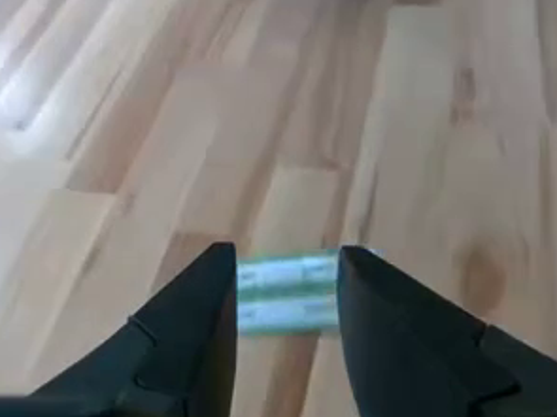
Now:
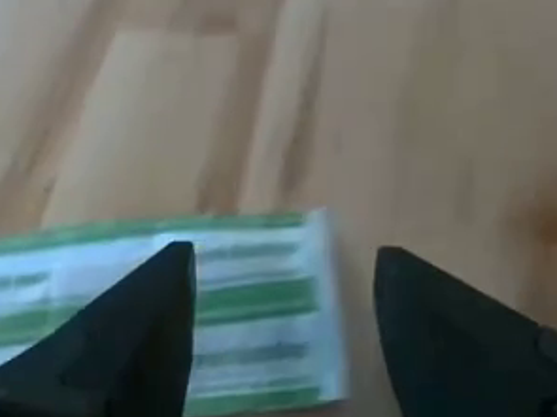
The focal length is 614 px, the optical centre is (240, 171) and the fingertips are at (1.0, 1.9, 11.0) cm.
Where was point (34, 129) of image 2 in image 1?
[240, 210]
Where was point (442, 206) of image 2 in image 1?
[426, 253]
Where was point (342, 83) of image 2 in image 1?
[386, 197]
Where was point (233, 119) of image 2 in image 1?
[336, 211]
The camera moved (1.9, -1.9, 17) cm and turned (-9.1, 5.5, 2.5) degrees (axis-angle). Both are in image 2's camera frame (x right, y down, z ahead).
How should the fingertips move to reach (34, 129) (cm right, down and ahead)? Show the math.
Same point in image 1: (240, 210)
Lens distortion: small
With the camera's turn undone = (240, 210) rotated by (9.1, -5.5, -2.5) degrees = (180, 113)
Disparity in x = 180 − 34 = 146 px
Pixels from centre = 180 − 240 = -60 px
Depth = (focal length × move right − pixels from centre × move ahead) ÷ disparity = (614 × 1.9 − (-60) × 17) ÷ 146 = (1166.6 − (-1020)) ÷ 146 = 2186.6 ÷ 146 = 15.0 cm
Right of the camera = (x − centre x) × depth ÷ focal length = (34 − 240) × 15.0 ÷ 614 = -5.0 cm
Down from the camera = (y − centre y) × depth ÷ focal length = (129 − 171) × 15.0 ÷ 614 = -1.0 cm
Offset = (right, down, depth) − fingertips = (-5.0, -1.0, 15.0) − (1.0, 1.9, 11.0) = (-6.0, -2.9, 4.0) cm
Is that point where the fingertips would close? no
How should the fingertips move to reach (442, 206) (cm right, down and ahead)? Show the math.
Same point in image 1: (426, 253)
Lens distortion: small
With the camera's turn undone = (426, 253) rotated by (9.1, -5.5, -2.5) degrees = (363, 148)
Disparity in x = 363 − 442 = -79 px
Pixels from centre = 363 − 240 = 123 px
Depth = (focal length × move right − pixels from centre × move ahead) ÷ disparity = (614 × 1.9 − 123 × 17) ÷ (-79) = (1166.6 − 2091) ÷ (-79) = -924.4 ÷ (-79) = 11.7 cm
Right of the camera = (x − centre x) × depth ÷ focal length = (442 − 240) × 11.7 ÷ 614 = 3.8 cm
Down from the camera = (y − centre y) × depth ÷ focal length = (206 − 171) × 11.7 ÷ 614 = 0.7 cm
Offset = (right, down, depth) − fingertips = (3.8, 0.7, 11.7) − (1.0, 1.9, 11.0) = (2.8, -1.2, 0.7) cm
Is that point where the fingertips would close? maybe
